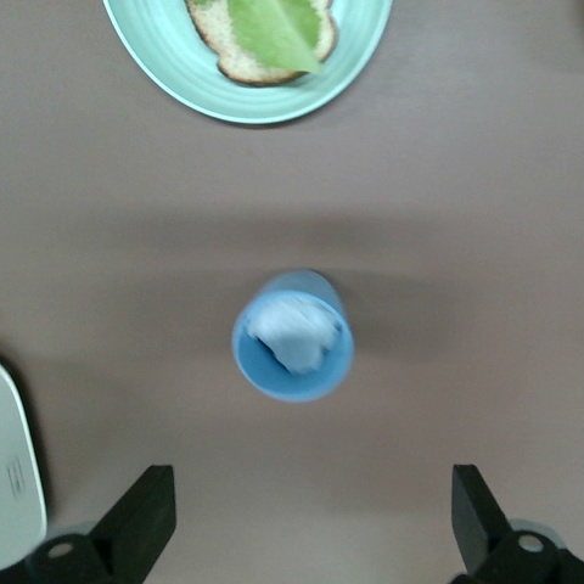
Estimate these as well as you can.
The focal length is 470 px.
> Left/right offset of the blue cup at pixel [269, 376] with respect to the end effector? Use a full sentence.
The side-to-side move that centers the gripper on the blue cup at pixel [269, 376] is 1.8 in to the left.
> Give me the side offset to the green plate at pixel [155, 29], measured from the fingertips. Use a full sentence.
The left/right gap between the gripper fingers and the green plate at pixel [155, 29] measures 4.9 in to the left.
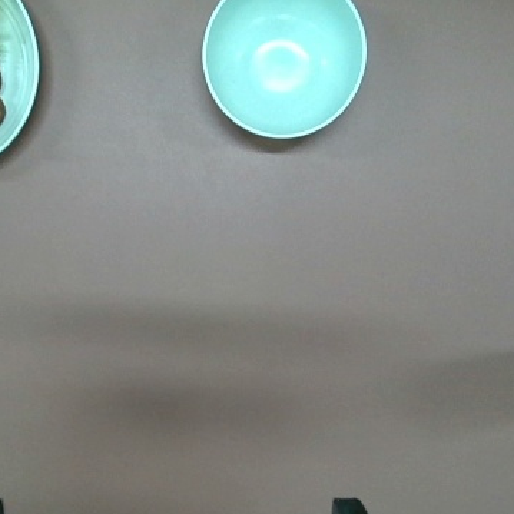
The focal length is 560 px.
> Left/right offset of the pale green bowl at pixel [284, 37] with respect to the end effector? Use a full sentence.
The side-to-side move that centers the gripper on the pale green bowl at pixel [284, 37] is 3.1 in to the right.
